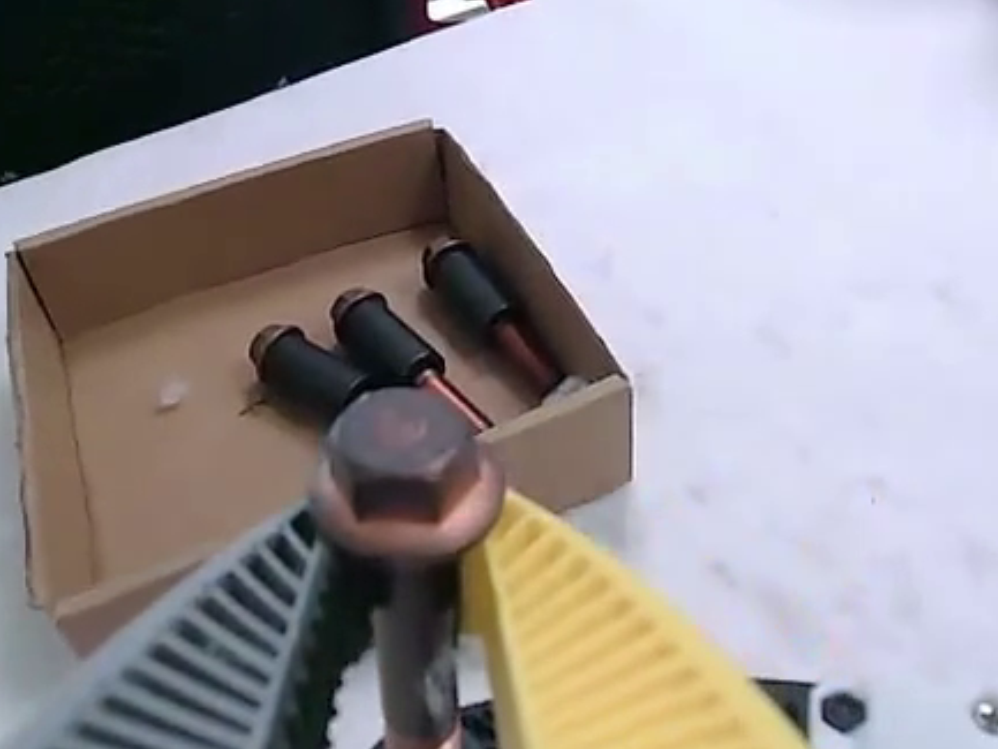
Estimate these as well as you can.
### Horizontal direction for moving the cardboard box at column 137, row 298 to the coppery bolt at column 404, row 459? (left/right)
right

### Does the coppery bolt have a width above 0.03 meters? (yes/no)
no

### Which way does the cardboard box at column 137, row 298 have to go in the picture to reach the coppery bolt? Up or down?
down

